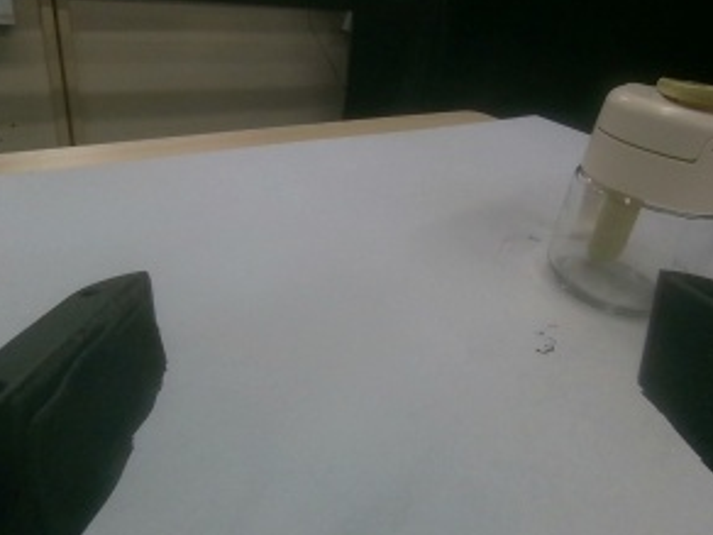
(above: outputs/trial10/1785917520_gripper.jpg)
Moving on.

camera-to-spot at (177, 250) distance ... 303 mm
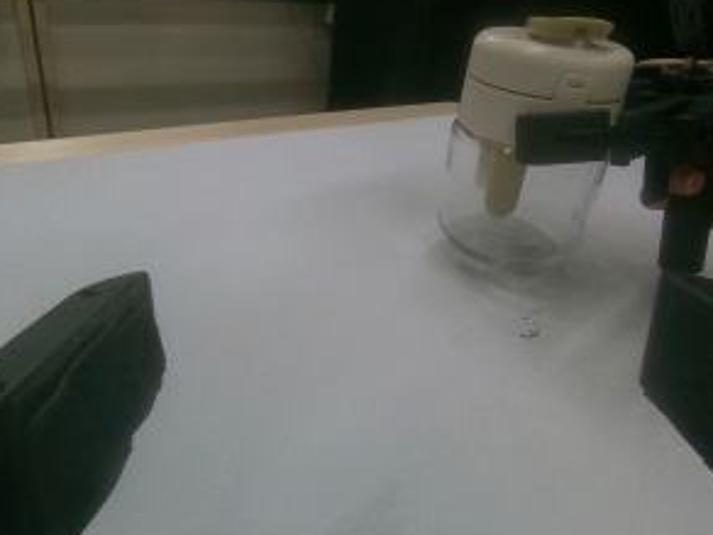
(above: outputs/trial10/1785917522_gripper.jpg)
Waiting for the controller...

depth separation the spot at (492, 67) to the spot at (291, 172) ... 148 mm
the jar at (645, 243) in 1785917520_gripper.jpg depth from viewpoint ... 289 mm
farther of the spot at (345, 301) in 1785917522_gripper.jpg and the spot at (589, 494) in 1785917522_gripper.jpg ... the spot at (345, 301) in 1785917522_gripper.jpg
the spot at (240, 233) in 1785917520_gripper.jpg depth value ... 329 mm
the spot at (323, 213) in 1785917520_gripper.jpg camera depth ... 367 mm
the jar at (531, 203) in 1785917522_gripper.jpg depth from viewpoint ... 271 mm
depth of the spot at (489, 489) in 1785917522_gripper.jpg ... 185 mm
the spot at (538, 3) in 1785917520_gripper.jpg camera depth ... 1106 mm
